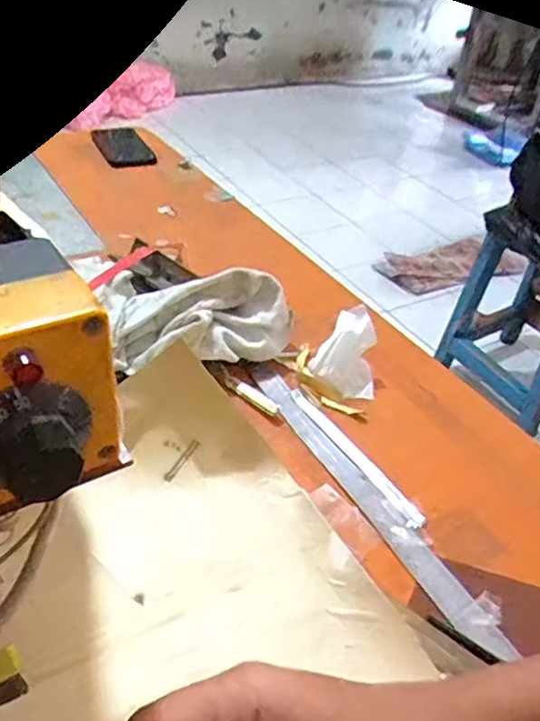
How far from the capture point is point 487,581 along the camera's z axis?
452mm

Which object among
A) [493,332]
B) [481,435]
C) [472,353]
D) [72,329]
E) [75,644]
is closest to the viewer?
[72,329]

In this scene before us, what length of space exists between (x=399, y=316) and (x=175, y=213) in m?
1.645

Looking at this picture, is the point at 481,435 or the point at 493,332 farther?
the point at 493,332

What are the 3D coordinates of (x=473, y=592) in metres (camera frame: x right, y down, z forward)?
(0.142, 0.163, 0.446)

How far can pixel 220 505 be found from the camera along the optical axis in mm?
470

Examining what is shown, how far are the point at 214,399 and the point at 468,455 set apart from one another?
8.74 inches

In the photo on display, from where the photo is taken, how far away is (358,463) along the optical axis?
52.7 cm

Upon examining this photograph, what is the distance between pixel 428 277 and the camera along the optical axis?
2447mm

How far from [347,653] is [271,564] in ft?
0.248

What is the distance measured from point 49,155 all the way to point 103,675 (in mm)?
877

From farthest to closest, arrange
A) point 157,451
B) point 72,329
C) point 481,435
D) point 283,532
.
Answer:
point 481,435, point 157,451, point 283,532, point 72,329

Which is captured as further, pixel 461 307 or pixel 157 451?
pixel 461 307

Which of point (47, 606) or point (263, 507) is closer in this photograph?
point (47, 606)

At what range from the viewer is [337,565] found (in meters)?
0.428

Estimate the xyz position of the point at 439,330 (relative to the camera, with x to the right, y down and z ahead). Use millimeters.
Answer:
(634, -112, 2368)

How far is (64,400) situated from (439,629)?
30.8 cm

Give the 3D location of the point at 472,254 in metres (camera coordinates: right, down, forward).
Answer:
(0.818, -0.430, 2.557)

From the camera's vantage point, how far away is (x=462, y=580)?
0.452 metres

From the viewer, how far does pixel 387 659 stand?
388mm

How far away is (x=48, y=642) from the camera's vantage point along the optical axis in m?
0.388

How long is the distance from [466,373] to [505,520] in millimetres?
1378

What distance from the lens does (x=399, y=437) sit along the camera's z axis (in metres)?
0.552
